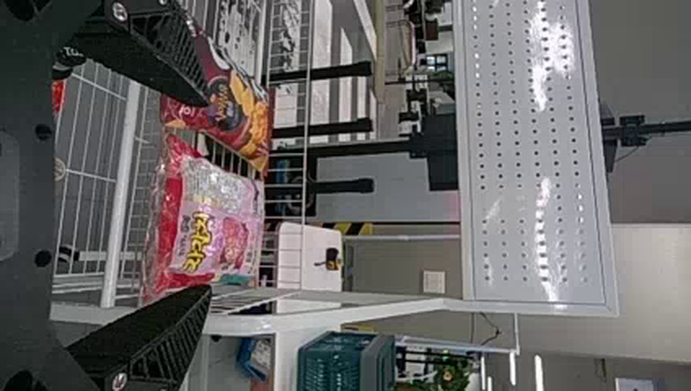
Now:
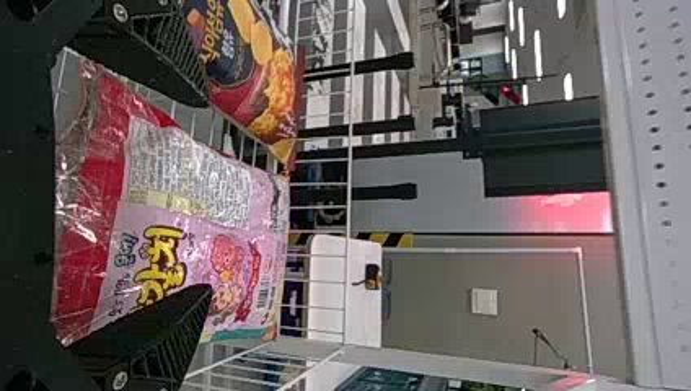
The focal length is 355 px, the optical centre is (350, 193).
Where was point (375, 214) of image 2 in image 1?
[339, 206]
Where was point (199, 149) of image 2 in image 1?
[214, 169]
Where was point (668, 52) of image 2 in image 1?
[491, 110]
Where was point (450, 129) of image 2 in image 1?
[415, 124]
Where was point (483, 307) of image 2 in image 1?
[432, 286]
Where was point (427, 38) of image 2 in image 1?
[394, 34]
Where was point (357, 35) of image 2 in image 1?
[324, 33]
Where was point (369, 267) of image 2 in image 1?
[329, 251]
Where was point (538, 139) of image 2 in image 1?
hidden
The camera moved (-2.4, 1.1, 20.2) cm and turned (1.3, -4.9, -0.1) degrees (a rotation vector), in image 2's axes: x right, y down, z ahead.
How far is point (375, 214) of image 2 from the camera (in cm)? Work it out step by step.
Same point in image 1: (339, 206)
Lens distortion: small
With the camera's turn undone = (339, 206) rotated by (-1.3, 4.9, 0.1) degrees = (369, 214)
Parallax in x = 369 - 375 = -6 px, too small to triangulate
Depth by eye: about 204.6 cm
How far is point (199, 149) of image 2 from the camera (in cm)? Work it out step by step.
Same point in image 1: (214, 169)
Lens distortion: small
With the camera's turn undone = (214, 169) rotated by (-1.3, 4.9, 0.1) degrees = (248, 177)
Parallax in x = 248 - 199 = 49 px
Pixels from centre = 248 - 350 = -102 px
Depth = (focal length * move right - pixels from centre * move ahead) / parallax = (355 * (-2.4) - (-102) * 20.2) / 49 = (-852 - (-2060.4)) / 49 = 1208.4 / 49 = 24.7 cm
